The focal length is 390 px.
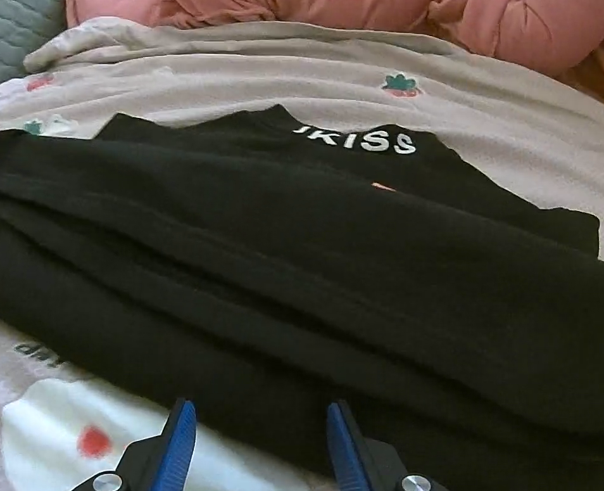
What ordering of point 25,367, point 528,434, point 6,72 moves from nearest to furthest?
1. point 528,434
2. point 25,367
3. point 6,72

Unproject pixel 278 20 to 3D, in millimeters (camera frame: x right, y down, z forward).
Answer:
(-25, -336, 507)

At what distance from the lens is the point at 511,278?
134 mm

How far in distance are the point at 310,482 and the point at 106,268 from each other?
124 mm

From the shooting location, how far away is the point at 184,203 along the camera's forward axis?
168 mm

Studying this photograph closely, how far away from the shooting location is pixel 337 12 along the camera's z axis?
467 millimetres

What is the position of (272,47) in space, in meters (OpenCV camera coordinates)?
(-0.033, -0.277, 0.491)

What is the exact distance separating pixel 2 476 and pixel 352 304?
0.158 metres

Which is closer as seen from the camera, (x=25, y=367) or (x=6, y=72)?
(x=25, y=367)

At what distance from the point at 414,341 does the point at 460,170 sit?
0.599 ft

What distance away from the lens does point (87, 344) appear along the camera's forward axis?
14.1cm

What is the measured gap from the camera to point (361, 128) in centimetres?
31.4

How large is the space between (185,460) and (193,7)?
62.6cm

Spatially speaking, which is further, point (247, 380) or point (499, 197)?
point (499, 197)

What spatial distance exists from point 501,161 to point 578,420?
233 mm

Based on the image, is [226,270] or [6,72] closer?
[226,270]

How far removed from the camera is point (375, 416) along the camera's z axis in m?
0.120

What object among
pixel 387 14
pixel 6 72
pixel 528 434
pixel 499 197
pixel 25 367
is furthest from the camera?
pixel 6 72

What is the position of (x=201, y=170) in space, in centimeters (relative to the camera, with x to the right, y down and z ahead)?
(-4.6, -3.6, 17.7)

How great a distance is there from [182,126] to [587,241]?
0.332 m

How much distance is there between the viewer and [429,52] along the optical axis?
44.1 cm

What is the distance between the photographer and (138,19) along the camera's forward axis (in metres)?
0.595

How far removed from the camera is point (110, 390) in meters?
0.136
